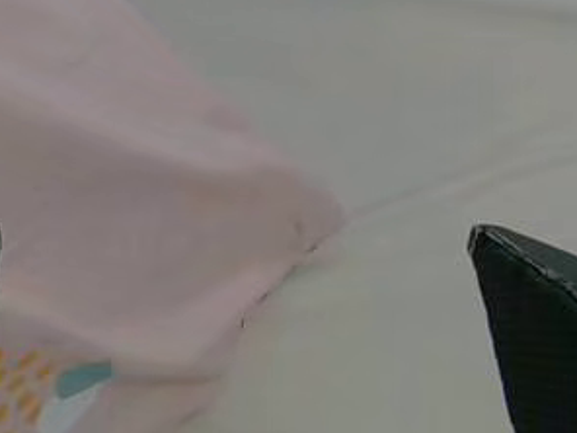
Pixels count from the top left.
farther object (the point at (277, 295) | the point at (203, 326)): the point at (277, 295)
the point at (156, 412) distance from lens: 41.3 cm
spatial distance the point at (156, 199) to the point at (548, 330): 33.4 cm
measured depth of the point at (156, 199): 41.6 cm
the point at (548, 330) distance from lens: 9.8 cm
